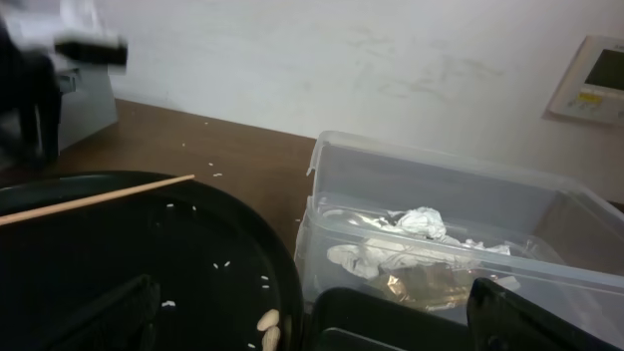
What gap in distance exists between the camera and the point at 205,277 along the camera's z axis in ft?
0.979

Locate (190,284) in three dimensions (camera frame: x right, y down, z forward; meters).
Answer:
(-0.109, 0.098, 0.290)

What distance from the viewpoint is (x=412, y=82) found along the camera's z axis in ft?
1.832

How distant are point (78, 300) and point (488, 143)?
2.082ft

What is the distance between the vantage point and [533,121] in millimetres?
562

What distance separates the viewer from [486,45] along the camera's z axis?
513mm

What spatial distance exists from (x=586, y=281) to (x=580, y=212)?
17.4cm

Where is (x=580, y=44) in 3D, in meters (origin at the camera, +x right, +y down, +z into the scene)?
(0.415, -0.202, 0.494)

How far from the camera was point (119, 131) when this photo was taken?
52.7cm

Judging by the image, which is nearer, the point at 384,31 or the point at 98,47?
the point at 98,47

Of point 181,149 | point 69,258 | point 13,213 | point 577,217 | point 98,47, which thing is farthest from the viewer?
point 181,149

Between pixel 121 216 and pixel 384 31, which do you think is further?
pixel 384 31

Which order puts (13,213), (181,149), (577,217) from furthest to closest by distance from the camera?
(181,149) > (577,217) > (13,213)

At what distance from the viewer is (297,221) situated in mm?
402

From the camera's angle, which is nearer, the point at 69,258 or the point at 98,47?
the point at 98,47

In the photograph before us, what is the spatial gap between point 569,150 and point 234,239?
608 millimetres

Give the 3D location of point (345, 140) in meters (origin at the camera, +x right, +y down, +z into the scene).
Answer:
(0.040, -0.042, 0.388)

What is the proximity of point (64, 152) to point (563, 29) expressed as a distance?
2.477 feet

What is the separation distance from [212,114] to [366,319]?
1.639ft

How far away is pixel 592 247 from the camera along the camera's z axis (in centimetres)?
35.1

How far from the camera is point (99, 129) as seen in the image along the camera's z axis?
51.5cm

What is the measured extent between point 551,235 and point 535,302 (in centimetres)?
20.2

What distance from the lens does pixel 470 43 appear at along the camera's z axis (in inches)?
20.27
